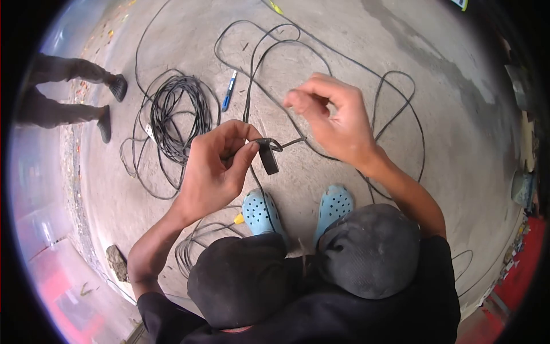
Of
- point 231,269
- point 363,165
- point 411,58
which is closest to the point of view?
point 231,269

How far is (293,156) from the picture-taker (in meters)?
0.570

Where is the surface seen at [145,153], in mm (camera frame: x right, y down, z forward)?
(-601, -98, 617)

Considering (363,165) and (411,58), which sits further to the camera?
(411,58)

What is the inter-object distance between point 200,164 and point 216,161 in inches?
0.73

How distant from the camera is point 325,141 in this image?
18.6 centimetres

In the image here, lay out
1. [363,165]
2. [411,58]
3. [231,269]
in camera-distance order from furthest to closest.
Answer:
[411,58], [363,165], [231,269]

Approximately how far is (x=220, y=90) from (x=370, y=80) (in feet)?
1.733

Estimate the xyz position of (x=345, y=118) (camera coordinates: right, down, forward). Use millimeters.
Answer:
(69, -60, 171)

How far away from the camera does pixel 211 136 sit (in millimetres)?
170

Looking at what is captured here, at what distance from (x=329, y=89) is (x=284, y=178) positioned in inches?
16.95

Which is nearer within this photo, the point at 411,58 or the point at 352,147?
the point at 352,147

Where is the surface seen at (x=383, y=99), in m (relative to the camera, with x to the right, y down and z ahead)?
(0.361, -0.266, 0.497)

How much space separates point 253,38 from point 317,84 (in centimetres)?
52.0

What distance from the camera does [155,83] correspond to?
55.3 cm

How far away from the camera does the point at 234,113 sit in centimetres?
55.8

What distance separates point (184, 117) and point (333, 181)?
1.934ft

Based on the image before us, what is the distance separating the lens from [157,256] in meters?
0.206

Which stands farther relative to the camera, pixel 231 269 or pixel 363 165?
pixel 363 165

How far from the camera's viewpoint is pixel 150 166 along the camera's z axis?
0.627 meters

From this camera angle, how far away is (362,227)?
169 millimetres

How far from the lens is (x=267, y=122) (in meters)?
0.556

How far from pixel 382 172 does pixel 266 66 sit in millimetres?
515
